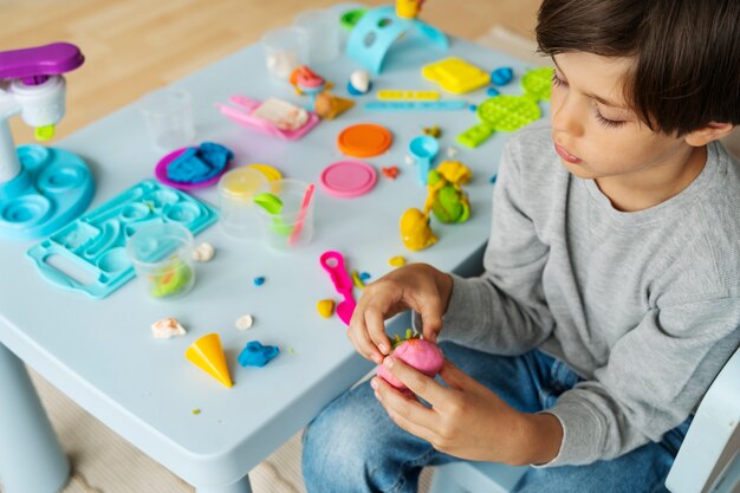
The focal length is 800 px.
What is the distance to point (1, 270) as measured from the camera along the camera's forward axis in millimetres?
853

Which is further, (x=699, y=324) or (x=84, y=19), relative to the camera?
(x=84, y=19)

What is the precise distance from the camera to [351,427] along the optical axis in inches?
33.4

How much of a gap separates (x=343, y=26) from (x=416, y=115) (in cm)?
27

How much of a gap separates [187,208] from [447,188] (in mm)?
303

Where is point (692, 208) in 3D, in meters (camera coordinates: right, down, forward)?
(0.31, -0.04, 0.76)

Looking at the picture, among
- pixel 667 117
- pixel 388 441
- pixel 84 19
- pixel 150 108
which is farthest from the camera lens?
pixel 84 19

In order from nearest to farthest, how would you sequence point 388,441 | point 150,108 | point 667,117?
1. point 667,117
2. point 388,441
3. point 150,108

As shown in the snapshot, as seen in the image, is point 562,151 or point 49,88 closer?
point 562,151

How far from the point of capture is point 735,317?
73 cm

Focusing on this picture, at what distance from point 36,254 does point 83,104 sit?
1212mm

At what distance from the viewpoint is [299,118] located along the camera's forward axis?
106cm

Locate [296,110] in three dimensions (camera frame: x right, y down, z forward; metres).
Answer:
(-0.10, -0.18, 1.07)

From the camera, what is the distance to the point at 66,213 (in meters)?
0.91

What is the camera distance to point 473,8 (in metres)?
2.47

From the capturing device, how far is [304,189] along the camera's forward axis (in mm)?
956

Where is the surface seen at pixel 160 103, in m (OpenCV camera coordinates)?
(-0.27, -0.19, 1.04)

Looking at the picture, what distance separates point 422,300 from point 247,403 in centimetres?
20

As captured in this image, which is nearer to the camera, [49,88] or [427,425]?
[427,425]

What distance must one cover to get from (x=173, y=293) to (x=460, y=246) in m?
0.32

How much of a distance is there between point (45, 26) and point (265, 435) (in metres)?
1.90

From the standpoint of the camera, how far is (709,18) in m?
0.62

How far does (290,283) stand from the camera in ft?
2.80
